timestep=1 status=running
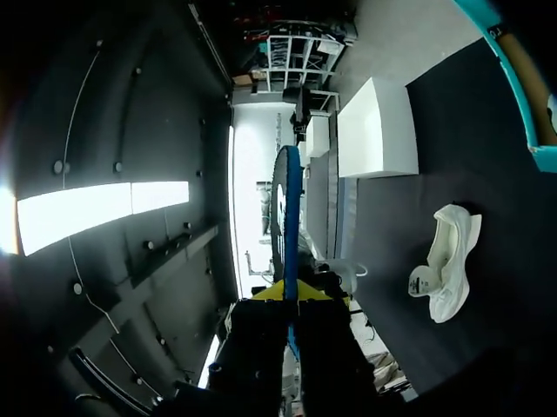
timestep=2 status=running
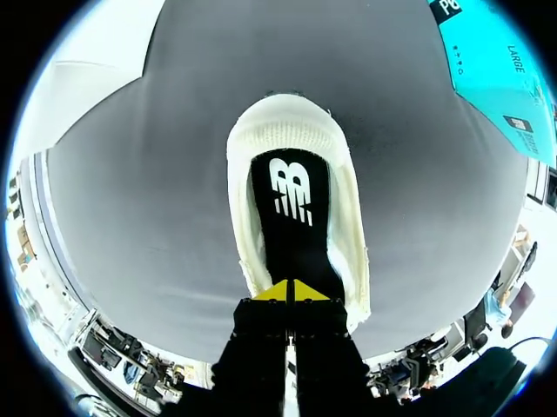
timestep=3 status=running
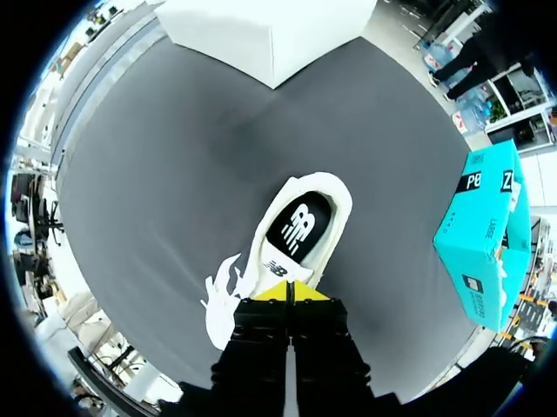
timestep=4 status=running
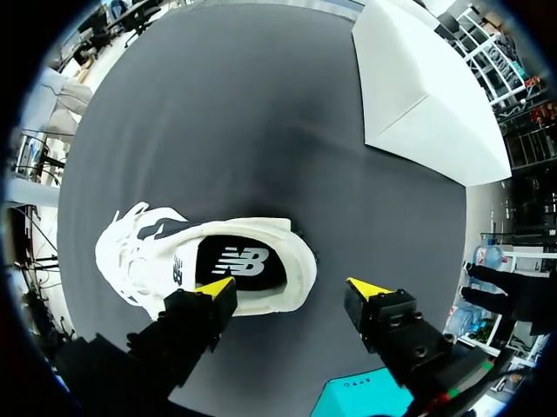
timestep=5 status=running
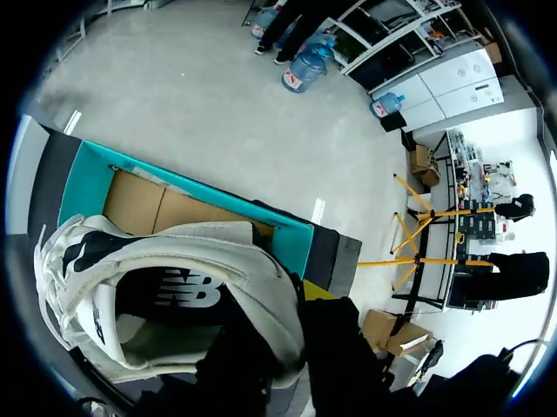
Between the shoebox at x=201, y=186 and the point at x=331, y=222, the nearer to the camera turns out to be the shoebox at x=201, y=186.
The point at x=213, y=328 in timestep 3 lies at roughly 0.2 meters from the camera.
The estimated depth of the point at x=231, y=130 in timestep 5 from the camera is 1.1 meters.
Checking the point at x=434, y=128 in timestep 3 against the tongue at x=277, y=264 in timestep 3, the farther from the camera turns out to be the point at x=434, y=128 in timestep 3.
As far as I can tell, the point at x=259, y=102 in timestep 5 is 1.2 meters from the camera.
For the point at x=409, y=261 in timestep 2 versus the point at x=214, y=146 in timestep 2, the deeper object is the point at x=409, y=261 in timestep 2.
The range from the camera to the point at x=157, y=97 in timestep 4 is 0.2 meters.
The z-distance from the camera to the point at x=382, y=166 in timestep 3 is 0.3 meters.
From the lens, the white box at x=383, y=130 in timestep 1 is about 0.4 meters away.
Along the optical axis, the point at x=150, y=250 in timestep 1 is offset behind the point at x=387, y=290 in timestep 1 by 1.7 meters.
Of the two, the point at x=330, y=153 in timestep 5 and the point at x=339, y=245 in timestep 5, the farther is the point at x=330, y=153 in timestep 5.
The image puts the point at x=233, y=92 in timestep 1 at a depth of 4.2 meters.
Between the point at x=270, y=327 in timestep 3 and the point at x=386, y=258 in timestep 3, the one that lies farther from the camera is the point at x=386, y=258 in timestep 3.
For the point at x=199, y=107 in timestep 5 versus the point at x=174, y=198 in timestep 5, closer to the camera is the point at x=174, y=198 in timestep 5.
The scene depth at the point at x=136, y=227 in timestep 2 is 0.2 meters.
